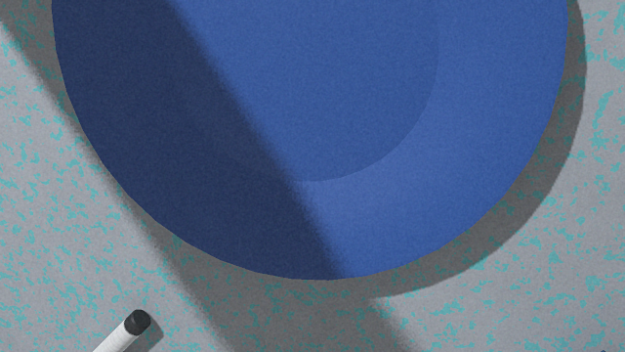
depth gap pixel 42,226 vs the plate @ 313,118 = 7 centimeters.
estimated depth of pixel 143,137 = 28 centimeters.
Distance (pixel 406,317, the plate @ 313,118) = 13 centimeters.
